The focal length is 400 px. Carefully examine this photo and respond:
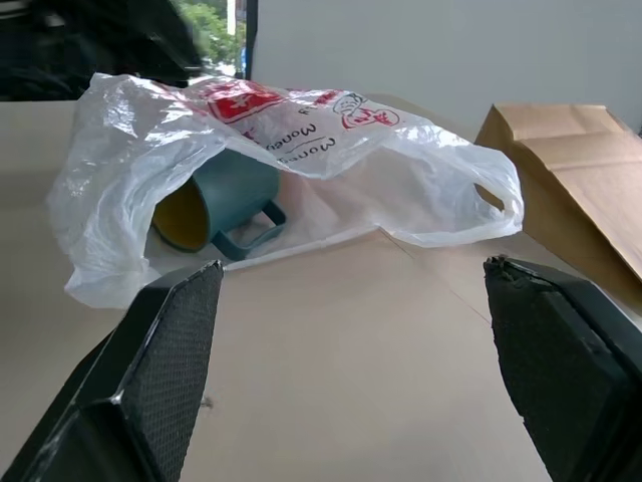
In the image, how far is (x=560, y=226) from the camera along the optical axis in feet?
1.28

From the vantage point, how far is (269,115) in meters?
0.34

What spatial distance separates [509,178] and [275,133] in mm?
196

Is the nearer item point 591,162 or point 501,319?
point 501,319

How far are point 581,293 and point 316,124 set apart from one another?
0.28m

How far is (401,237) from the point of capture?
36.8 centimetres

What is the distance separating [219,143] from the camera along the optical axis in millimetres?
227

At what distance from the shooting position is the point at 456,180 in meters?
0.34

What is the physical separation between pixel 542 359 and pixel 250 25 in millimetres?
1059

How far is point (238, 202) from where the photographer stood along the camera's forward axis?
0.31 m

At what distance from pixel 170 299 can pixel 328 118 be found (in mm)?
277

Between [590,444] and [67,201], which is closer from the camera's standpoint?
[590,444]

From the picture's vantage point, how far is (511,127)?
425mm

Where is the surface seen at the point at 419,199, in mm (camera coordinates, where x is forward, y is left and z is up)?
(371, -98, 39)

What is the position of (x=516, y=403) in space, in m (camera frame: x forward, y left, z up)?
(0.084, -0.043, -0.035)

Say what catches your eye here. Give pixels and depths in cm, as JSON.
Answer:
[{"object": "teal cup", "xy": [216, 206], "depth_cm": 28.8}, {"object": "plastic bag", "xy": [330, 140], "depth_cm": 30.8}]

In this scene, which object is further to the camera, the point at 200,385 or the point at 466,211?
the point at 466,211

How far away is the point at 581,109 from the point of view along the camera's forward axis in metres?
0.48
